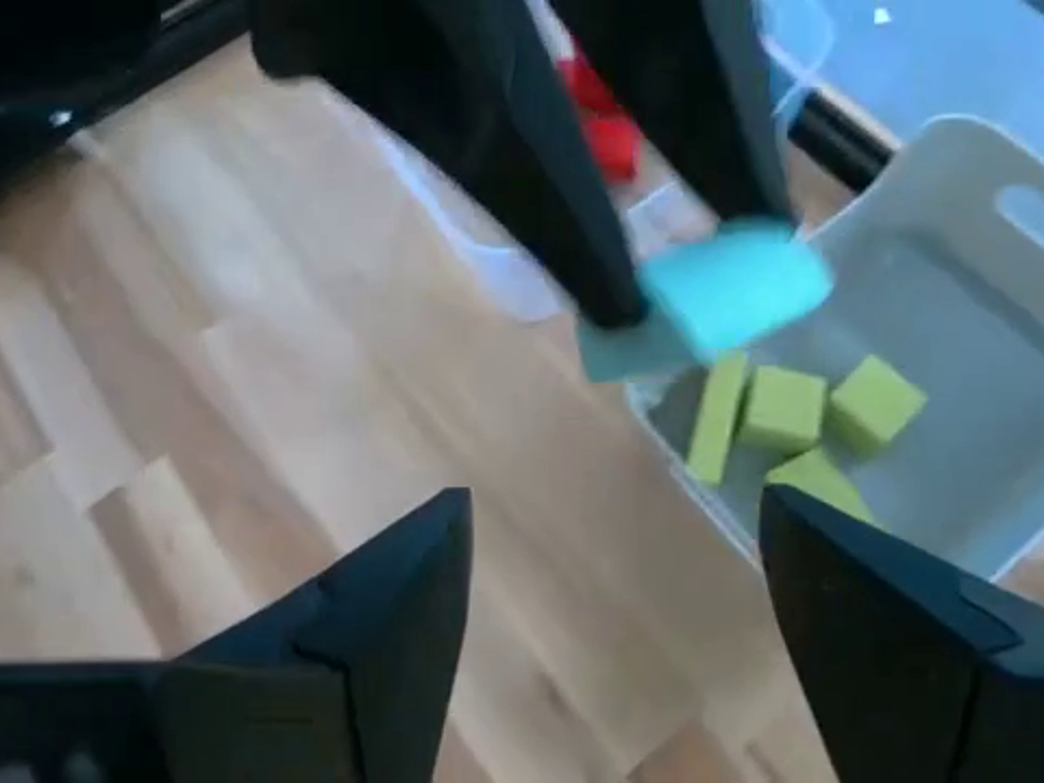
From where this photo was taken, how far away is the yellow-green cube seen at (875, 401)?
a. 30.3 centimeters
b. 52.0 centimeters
a
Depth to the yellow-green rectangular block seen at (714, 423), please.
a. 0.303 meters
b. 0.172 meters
a
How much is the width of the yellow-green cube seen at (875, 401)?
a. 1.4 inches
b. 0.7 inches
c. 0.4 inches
a
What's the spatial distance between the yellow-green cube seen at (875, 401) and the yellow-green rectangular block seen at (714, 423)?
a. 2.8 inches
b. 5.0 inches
a
